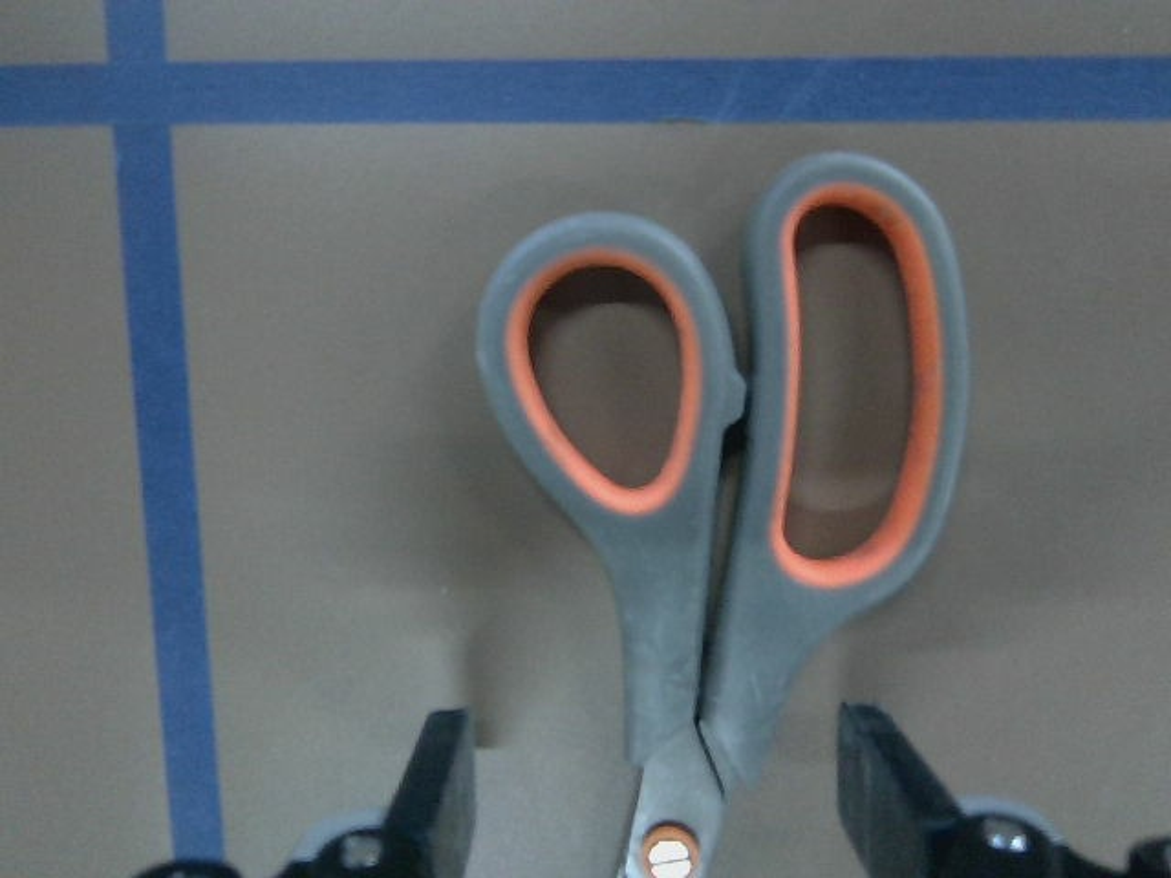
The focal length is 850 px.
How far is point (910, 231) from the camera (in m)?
0.140
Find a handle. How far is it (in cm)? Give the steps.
Pixel: (787, 599)
Endpoints: (746, 463), (954, 484)
Size in the image = √((954 − 746)² + (484 − 463)²) = 209 px
Physical size ≈ 3.7 cm
Distance from the camera = focal length × physical size ÷ size in the image = 850 × 3.7 ÷ 209 = 15.0 cm
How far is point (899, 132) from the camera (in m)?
0.140
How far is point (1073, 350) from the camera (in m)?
0.144
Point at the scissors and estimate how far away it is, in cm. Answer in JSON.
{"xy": [701, 705], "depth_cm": 15.0}
